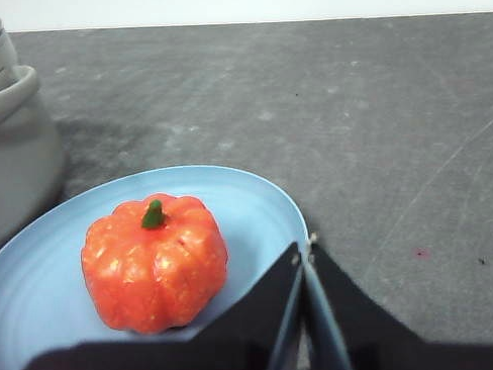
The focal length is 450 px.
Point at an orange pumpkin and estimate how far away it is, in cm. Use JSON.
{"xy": [153, 257], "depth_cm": 23.2}
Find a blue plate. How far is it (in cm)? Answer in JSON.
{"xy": [31, 302], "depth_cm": 28.3}
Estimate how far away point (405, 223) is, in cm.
31.5
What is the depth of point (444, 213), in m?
0.32
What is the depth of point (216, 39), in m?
0.70
